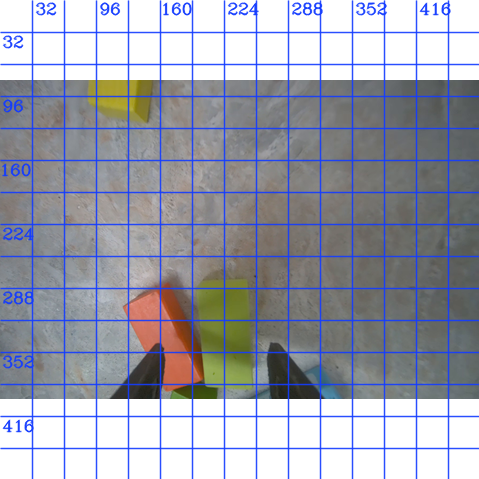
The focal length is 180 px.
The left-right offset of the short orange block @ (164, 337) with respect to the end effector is 3 centimeters to the left.
